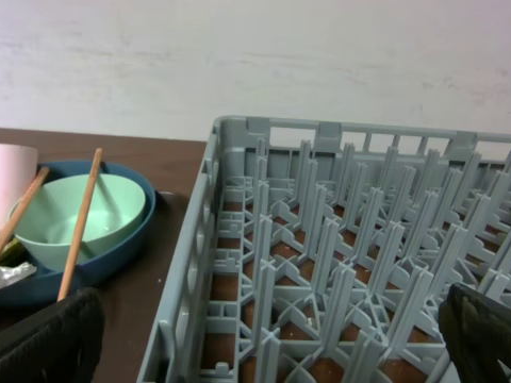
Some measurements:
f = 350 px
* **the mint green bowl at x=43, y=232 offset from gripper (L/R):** Left: 22.5 centimetres.
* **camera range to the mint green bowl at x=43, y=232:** 34.4 centimetres.
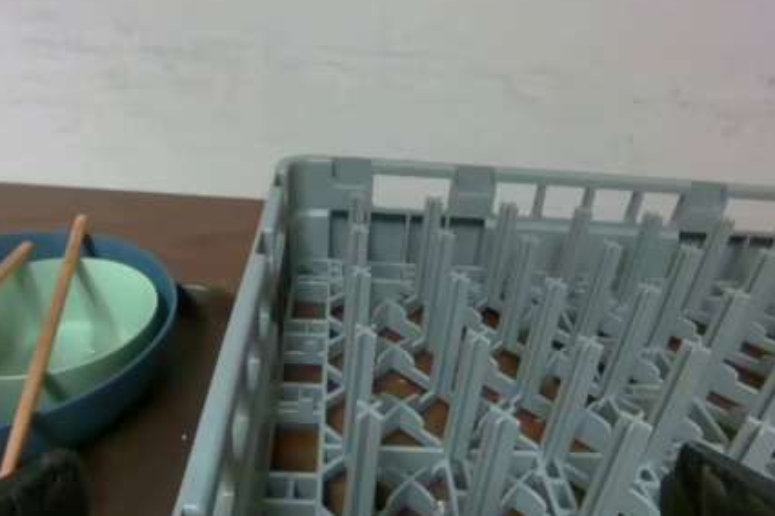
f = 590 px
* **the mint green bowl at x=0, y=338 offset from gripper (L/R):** Left: 22.3 centimetres.
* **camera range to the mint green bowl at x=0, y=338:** 35.6 centimetres.
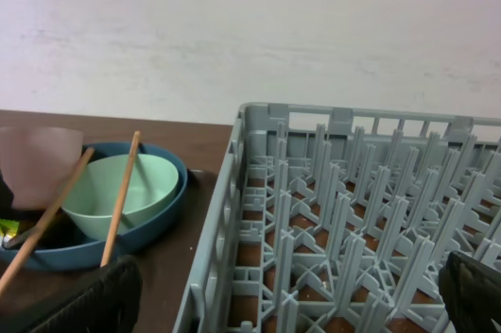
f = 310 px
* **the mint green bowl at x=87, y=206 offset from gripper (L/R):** Left: 22.5 centimetres.
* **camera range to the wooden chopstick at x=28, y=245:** 24.0 centimetres.
